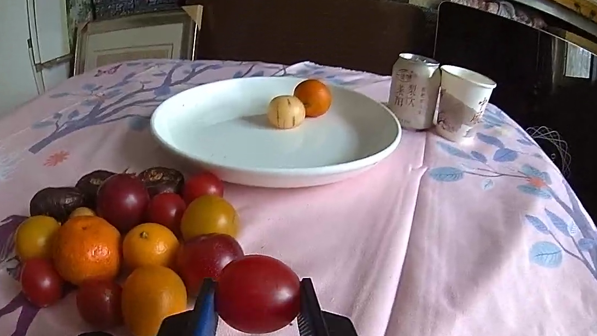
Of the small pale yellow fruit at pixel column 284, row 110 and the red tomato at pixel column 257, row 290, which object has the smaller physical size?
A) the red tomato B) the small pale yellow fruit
A

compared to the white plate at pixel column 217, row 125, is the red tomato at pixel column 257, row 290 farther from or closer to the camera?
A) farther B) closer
B

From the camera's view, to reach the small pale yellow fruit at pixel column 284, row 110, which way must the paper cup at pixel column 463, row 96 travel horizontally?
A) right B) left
B

